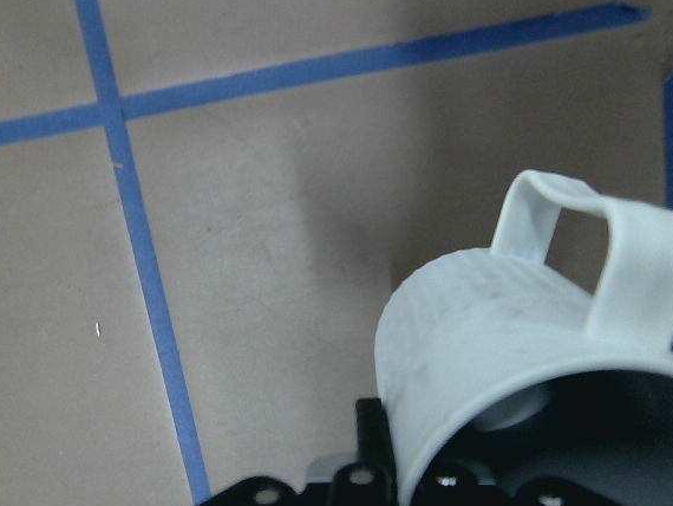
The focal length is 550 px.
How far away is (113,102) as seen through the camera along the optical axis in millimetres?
243

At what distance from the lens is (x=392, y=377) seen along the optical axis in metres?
0.152

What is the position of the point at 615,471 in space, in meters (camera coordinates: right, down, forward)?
(0.078, 0.061, 0.152)

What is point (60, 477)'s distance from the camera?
276 millimetres

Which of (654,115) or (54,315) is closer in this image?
(654,115)

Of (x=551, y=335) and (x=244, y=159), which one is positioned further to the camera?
(x=244, y=159)

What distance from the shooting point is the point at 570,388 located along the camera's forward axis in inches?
6.81

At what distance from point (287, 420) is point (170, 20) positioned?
7.52 inches

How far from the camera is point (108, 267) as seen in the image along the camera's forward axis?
0.840ft

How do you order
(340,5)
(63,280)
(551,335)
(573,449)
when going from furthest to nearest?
1. (63,280)
2. (340,5)
3. (573,449)
4. (551,335)

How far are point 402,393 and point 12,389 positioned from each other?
0.220 meters

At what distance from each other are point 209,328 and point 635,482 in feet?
0.602

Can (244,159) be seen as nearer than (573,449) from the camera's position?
No

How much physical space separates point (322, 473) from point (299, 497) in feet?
0.259

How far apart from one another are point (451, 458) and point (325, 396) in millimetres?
100

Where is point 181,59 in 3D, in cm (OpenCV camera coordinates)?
(-6.8, -8.4, 23.9)

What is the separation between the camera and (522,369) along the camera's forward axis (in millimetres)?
116

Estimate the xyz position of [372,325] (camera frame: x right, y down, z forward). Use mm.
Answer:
(17, 34, 258)

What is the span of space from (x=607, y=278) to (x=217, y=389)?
0.639 ft

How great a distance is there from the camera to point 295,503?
113 mm

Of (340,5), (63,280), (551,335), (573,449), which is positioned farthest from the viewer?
(63,280)

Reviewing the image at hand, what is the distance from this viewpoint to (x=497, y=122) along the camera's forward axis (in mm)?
241

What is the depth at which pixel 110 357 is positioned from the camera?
0.264m
